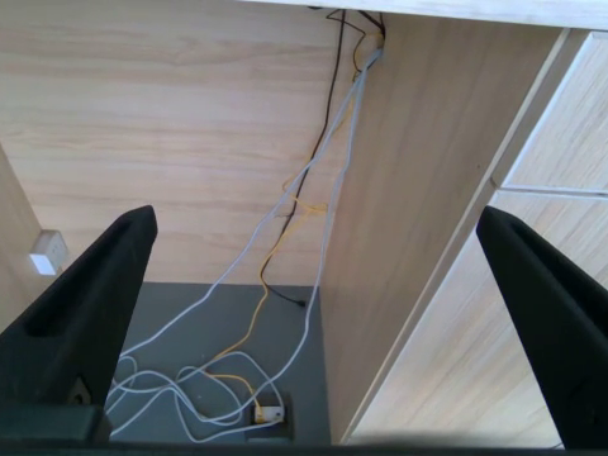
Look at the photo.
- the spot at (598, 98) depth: 0.289m.
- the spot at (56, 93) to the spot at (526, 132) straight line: 0.839m.
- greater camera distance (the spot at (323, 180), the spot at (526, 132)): The spot at (323, 180).
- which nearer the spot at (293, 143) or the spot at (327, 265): The spot at (293, 143).
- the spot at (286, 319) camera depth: 1.178m.
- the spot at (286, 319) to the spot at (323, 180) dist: 0.421m.
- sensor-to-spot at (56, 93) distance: 0.828m.
